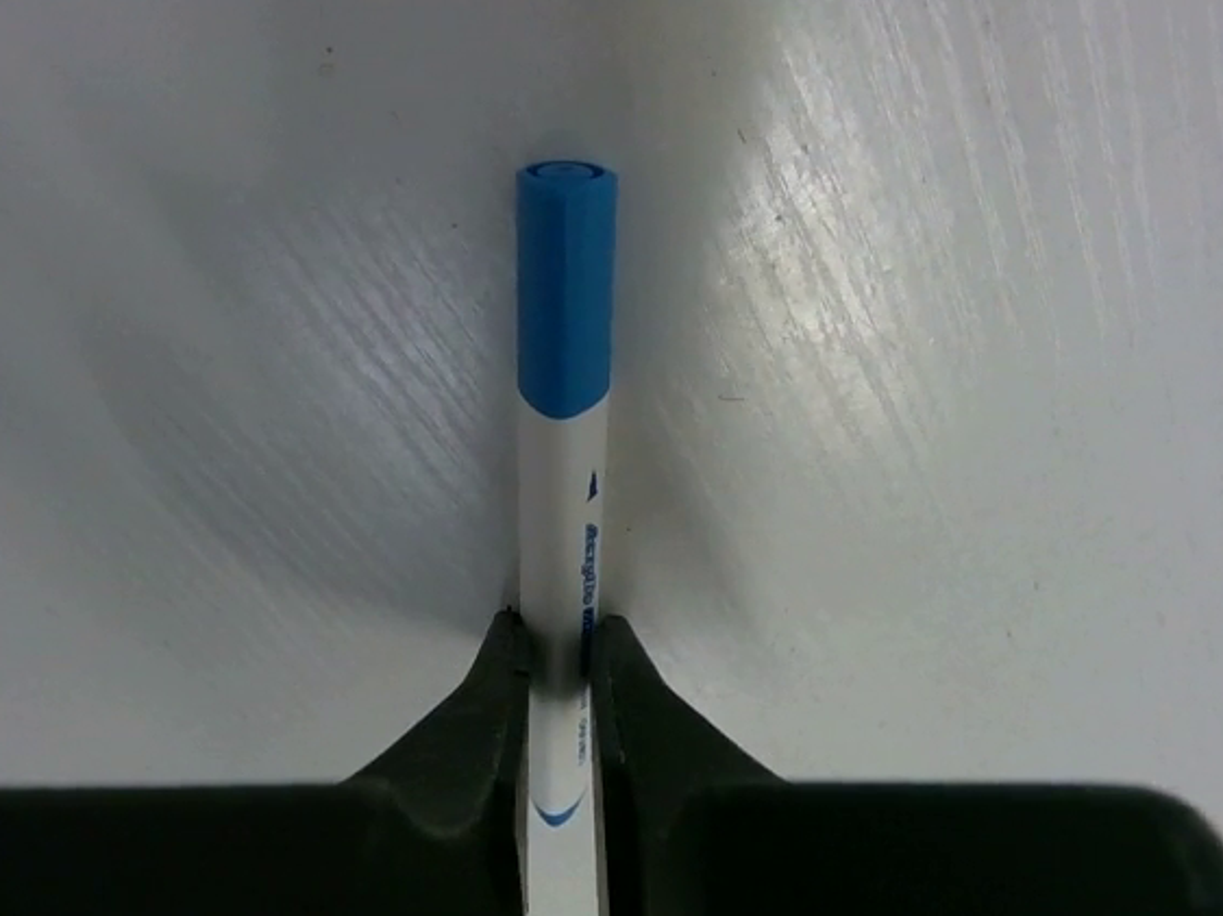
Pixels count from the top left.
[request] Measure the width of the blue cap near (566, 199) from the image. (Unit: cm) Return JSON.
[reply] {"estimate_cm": 1.2}
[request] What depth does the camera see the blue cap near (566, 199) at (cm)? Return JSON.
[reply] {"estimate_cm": 9.9}
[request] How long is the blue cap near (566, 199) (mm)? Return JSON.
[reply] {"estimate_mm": 33}
